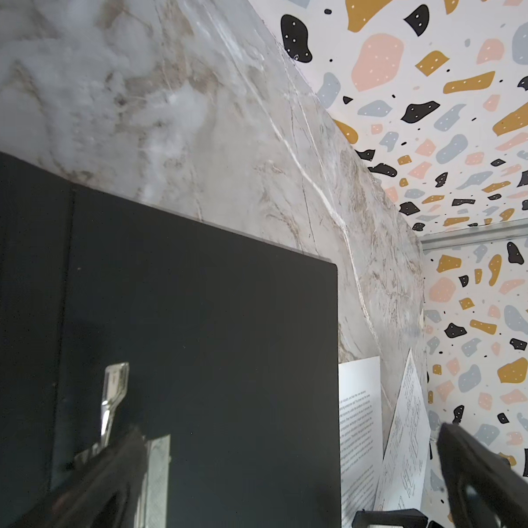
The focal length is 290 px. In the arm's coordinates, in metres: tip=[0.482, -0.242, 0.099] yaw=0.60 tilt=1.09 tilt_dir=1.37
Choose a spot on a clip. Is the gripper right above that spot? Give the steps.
Clip: pixel (114, 402)
Spot straight below the gripper: (148, 414)
Error right in the image ≈ -0.017 m
Error up in the image ≈ 0.007 m
Image right, in the arm's axes = (cos(yaw), sin(yaw)) = (cos(0.60), sin(0.60)) = (0.825, 0.565)
Image up, in the arm's axes = (-sin(yaw), cos(yaw)) = (-0.565, 0.825)
Move = error right × image right + error up × image up = -0.017 × (0.825, 0.565) + 0.007 × (-0.565, 0.825) = (-0.018, -0.004) m
New position = tip + move = (0.482, -0.242) + (-0.018, -0.004) = (0.464, -0.246) m
Distance to move = √((-0.018)² + (-0.004)²) = 0.018 m
Lined up (within 0.02 m)? 0.018 < 0.02, so yes
